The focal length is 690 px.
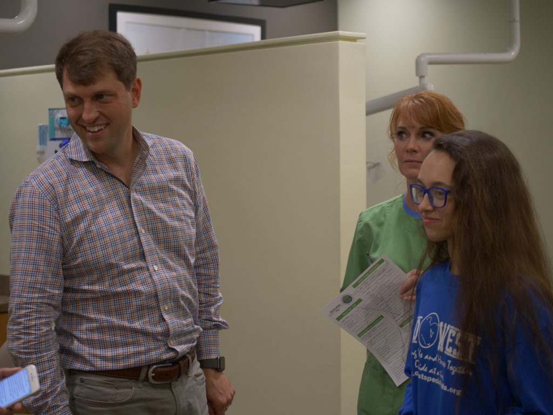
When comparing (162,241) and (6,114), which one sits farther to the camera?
(6,114)

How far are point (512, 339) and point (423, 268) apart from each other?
547mm

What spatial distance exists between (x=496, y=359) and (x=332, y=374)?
1645 mm

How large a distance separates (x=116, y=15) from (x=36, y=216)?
3.33 m

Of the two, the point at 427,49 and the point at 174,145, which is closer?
the point at 174,145

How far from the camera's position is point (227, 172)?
304cm

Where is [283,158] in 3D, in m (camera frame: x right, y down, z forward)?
(0.03, -0.20, 2.85)

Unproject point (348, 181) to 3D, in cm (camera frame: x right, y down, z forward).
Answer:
(28, -10, 271)

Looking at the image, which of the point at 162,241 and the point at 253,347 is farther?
the point at 253,347

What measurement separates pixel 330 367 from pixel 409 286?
1.19m

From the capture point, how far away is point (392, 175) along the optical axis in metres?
4.81

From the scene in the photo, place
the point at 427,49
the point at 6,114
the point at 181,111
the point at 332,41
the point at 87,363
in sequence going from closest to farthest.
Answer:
the point at 87,363, the point at 332,41, the point at 181,111, the point at 6,114, the point at 427,49

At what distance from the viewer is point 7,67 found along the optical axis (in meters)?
4.17

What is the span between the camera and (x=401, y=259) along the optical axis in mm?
1771

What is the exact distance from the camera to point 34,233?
4.90ft

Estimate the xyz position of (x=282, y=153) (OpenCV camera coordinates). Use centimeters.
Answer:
(3, -22, 285)

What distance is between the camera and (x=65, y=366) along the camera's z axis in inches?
62.4

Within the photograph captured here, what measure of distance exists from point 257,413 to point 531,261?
6.67 feet

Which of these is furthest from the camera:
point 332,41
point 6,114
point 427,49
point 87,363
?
point 427,49

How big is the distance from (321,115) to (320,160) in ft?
0.58

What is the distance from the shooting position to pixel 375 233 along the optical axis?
6.10 feet

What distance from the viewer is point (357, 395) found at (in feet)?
9.16

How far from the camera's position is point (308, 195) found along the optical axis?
2.79 meters
